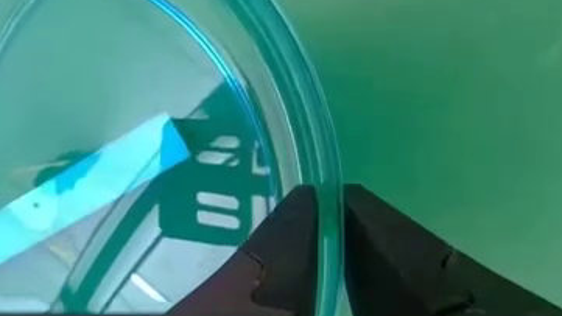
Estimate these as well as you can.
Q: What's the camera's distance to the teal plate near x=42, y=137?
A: About 12.3 centimeters.
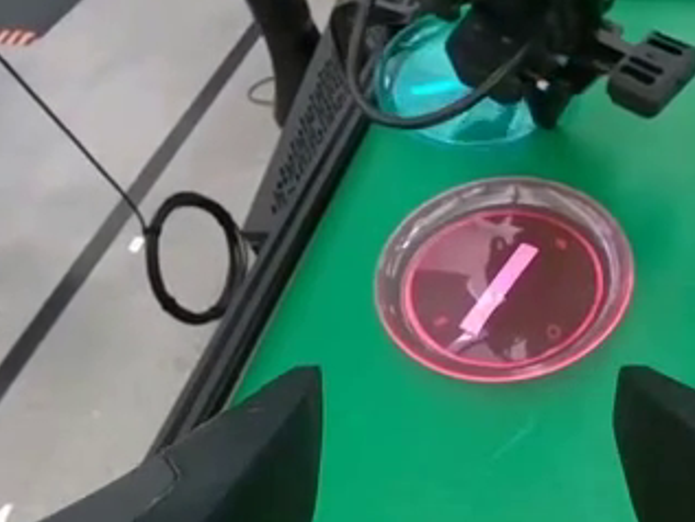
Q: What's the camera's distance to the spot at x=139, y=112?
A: About 235.1 centimeters.
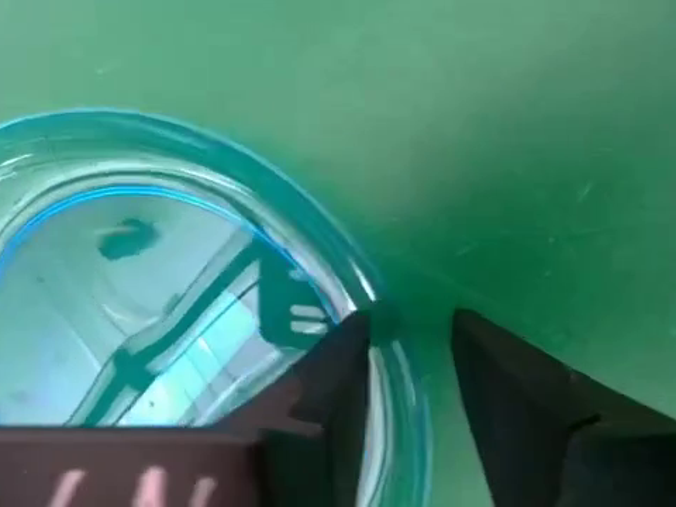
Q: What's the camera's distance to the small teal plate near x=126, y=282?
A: About 12.5 centimeters.
